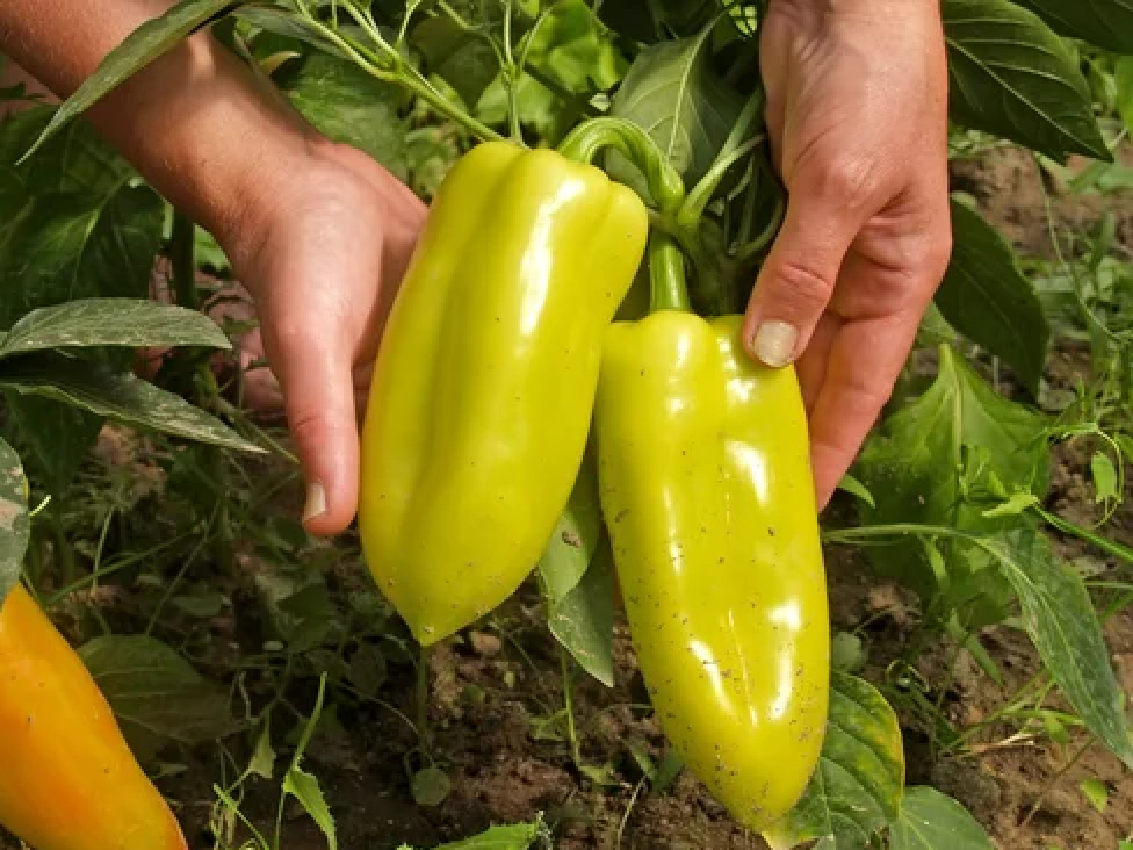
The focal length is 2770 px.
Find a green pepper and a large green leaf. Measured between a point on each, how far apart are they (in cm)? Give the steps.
Green pepper: at (716, 551), depth ≈ 80.4 cm
Large green leaf: at (114, 398), depth ≈ 77.5 cm
Offset across the image ≈ 17.6 cm
Depth offset = 80.4 - 77.5 = 2.9 cm
Distance = sqrt(offset across the image^2 + depth offset^2) = sqrt(17.6^2 + 2.9^2) = 17.8 cm
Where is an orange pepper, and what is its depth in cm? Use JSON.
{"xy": [40, 753], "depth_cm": 80.3}
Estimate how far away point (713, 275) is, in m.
0.84
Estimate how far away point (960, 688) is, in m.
0.96
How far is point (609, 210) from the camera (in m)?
0.79
